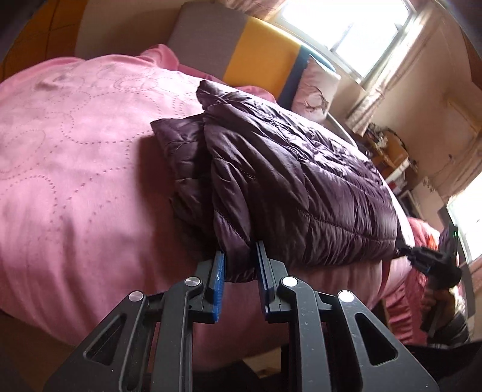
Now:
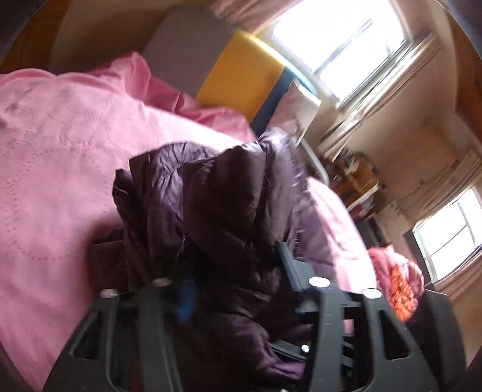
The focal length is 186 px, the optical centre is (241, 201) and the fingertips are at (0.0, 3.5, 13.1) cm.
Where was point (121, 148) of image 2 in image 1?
[170, 91]
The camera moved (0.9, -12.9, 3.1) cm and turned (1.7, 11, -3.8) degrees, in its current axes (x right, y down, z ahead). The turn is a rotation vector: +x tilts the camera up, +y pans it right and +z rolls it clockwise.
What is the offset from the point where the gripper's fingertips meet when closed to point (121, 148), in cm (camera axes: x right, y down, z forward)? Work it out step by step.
Same point in image 1: (170, 91)
Lens distortion: too large to triangulate
Depth by eye ≈ 23.7 cm
Right of the camera ≈ -18.5 cm
Down from the camera ≈ -8.2 cm
From the fingertips = (right, down, depth) - fingertips = (-18.5, -8.2, 23.7) - (0.0, 3.5, 13.1) = (-18.5, -11.7, 10.6) cm
Between the fingers? no
